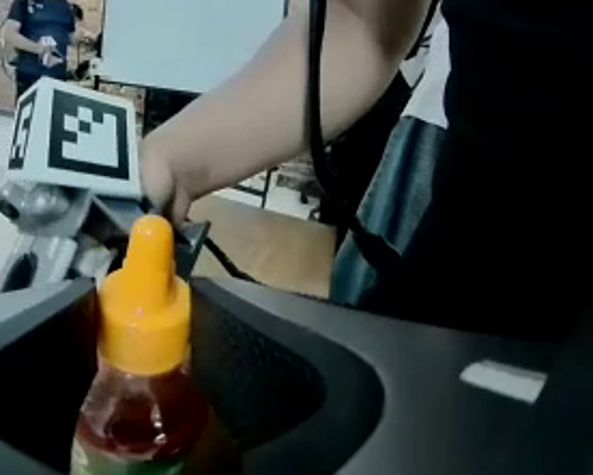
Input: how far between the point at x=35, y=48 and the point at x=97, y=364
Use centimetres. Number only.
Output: 207.8
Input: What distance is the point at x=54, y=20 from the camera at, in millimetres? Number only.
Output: 1259
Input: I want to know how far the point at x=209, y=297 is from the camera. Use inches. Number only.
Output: 3.7
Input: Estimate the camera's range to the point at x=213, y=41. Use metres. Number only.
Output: 1.386
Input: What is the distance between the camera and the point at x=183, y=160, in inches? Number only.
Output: 9.1
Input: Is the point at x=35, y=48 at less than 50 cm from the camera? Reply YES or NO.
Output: NO
